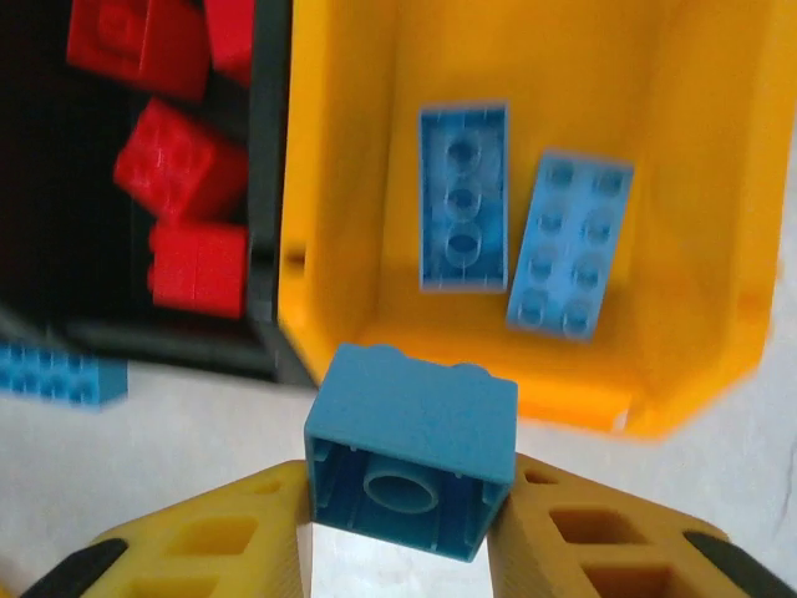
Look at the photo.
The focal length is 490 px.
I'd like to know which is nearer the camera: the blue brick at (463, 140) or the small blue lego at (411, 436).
the small blue lego
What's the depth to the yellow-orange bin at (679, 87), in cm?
14.9 centimetres
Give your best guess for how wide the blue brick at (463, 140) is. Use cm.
3.1 centimetres
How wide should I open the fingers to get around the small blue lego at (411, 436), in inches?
1.2 inches
